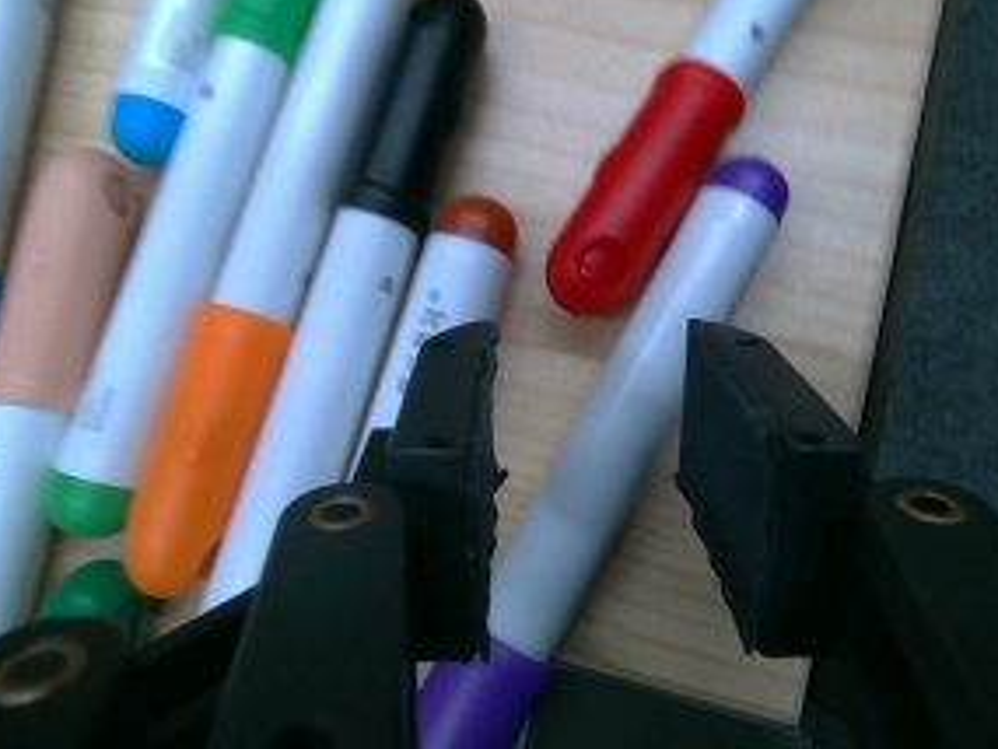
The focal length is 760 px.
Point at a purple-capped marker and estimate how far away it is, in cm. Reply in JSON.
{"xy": [481, 694], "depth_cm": 11.6}
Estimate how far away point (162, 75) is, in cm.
13.2
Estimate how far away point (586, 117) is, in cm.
14.5
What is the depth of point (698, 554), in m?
0.128
